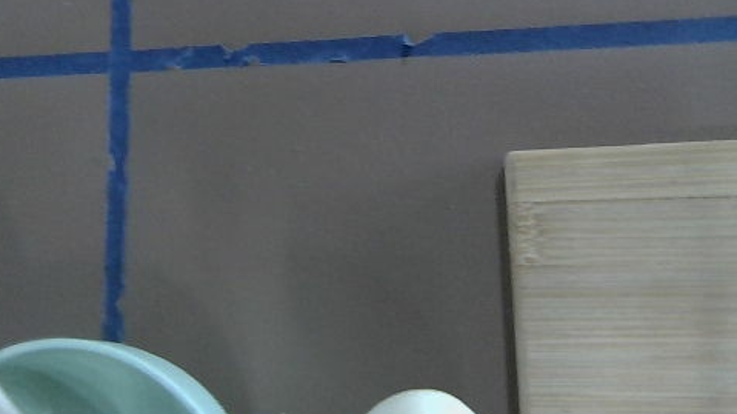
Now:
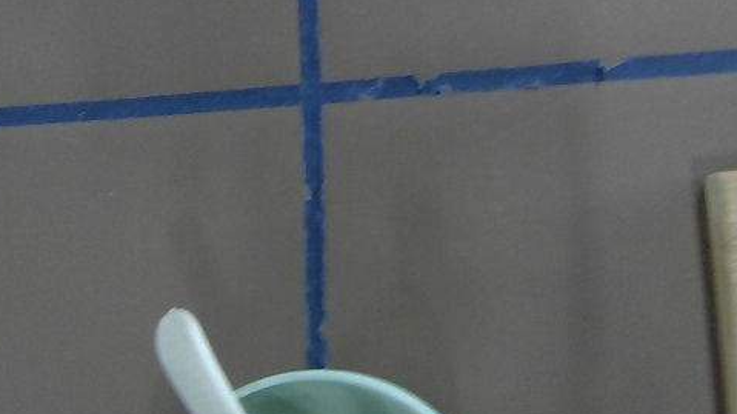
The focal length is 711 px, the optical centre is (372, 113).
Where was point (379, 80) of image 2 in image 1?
[188, 49]
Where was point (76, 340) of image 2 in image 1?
out of view
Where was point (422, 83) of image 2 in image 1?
[230, 54]
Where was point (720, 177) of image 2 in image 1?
[513, 155]
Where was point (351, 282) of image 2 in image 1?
[150, 257]
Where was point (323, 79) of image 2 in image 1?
[133, 46]
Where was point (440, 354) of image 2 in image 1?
[234, 333]
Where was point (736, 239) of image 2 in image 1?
[523, 219]
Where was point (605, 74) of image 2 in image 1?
[412, 50]
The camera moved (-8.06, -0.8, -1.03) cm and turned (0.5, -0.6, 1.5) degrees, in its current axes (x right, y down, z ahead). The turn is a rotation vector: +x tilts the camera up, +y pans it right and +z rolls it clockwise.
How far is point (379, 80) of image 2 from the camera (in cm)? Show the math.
In image 1: (188, 49)
Lens distortion: small
Corrected for the turn = (188, 49) rotated by (-0.5, 0.6, -1.5) degrees = (195, 60)
Parallax in x = 195 - 379 = -184 px
Pixels from centre = 195 - 372 = -177 px
Depth = (focal length * move right - pixels from centre * move ahead) / parallax = (711 * (-8.06) - (-177) * (-1.03)) / (-184) = (-5730.66 - 182.31) / (-184) = -5912.97 / (-184) = 32.1 cm
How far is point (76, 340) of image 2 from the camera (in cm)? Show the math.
In image 1: out of view, so can't triangulate
Estimated depth ~ 33.2 cm
